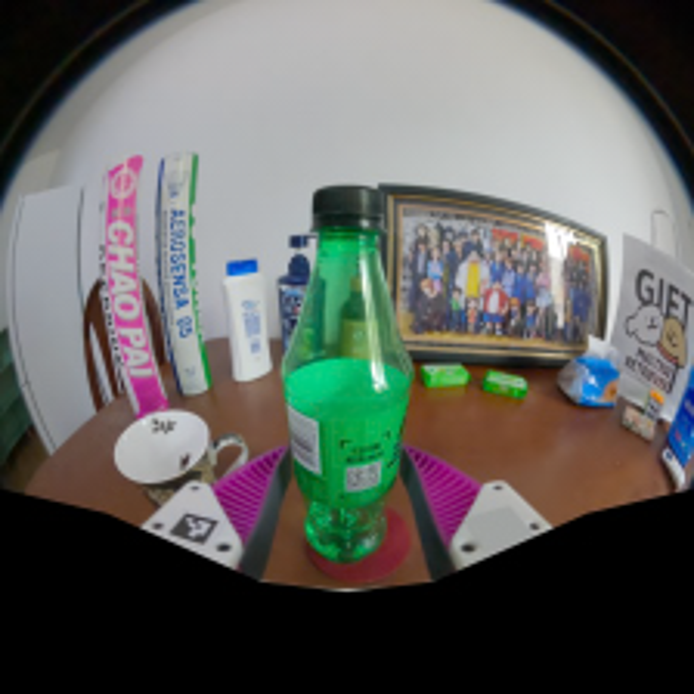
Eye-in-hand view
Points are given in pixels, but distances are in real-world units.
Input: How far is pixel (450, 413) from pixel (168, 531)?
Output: 38.0 centimeters
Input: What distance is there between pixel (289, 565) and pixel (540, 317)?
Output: 62.0 centimeters
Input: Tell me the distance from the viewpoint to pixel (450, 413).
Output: 37.1 centimeters
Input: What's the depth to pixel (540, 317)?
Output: 48.2 centimeters
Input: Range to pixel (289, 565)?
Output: 16.0 centimeters
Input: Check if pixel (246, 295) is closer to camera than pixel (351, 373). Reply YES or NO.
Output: NO
